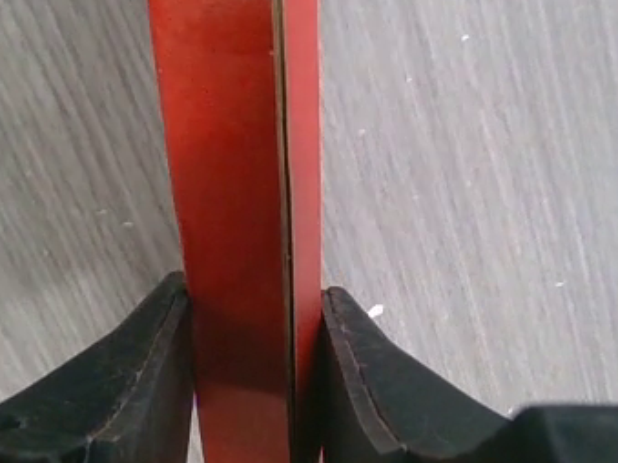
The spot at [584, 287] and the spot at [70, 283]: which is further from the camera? spot at [584, 287]
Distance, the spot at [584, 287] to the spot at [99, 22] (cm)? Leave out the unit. 21.0
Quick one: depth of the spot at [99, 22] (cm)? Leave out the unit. 18.3
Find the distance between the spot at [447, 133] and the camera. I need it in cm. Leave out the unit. 24.3
